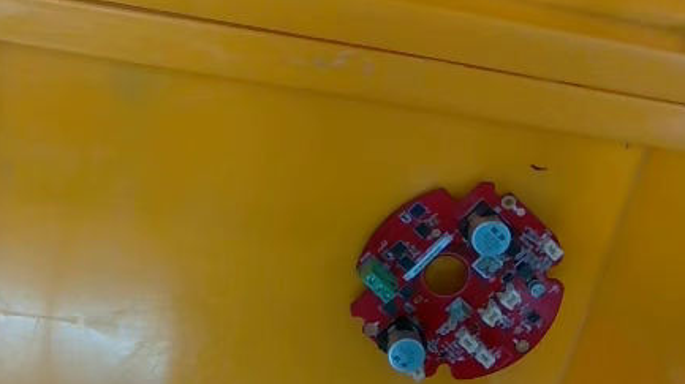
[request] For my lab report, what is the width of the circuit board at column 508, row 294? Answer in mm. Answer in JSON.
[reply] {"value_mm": 87}
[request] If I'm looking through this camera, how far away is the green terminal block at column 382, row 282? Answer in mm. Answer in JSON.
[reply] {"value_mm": 262}
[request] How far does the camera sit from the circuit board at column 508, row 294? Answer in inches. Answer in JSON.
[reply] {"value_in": 10.8}
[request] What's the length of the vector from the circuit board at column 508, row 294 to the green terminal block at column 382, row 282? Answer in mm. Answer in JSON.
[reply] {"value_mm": 59}
